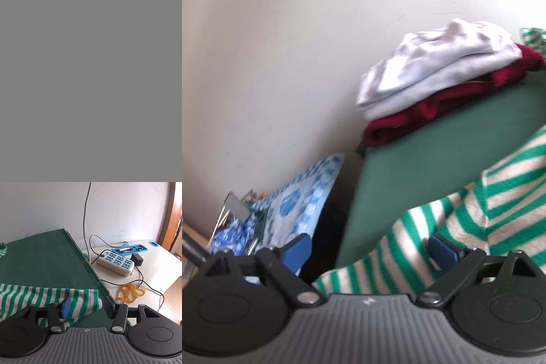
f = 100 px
What's the 3D distance point column 107, row 189 to point column 28, row 206?

About 40.4 cm.

Farther one, point column 28, row 206 or point column 107, row 189?

Point column 107, row 189.

How far does the camera sit from point column 59, row 189?

About 33.4 cm.

In this picture, how far from the camera is point column 65, row 204?

About 39.7 cm.

Along the viewing direction, how far away is point column 121, row 315?

About 7.3 cm.

Depth estimate for point column 144, row 211, please.

About 57.0 cm.

